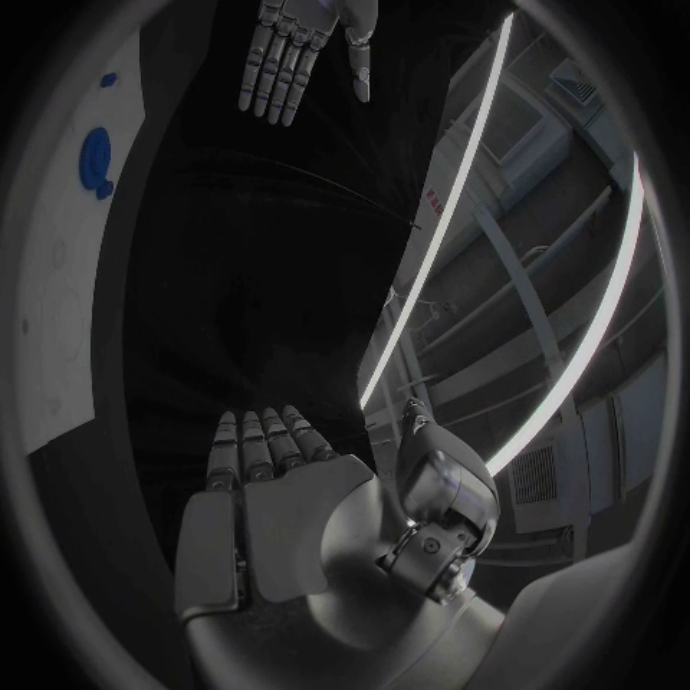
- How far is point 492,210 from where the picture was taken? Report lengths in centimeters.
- ~150.3 centimeters
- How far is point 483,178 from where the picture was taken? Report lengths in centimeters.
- ~150.6 centimeters
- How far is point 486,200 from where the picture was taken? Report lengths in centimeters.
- ~153.3 centimeters
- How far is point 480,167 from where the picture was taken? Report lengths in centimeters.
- ~149.8 centimeters
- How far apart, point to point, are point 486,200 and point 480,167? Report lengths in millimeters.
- ~354 millimeters
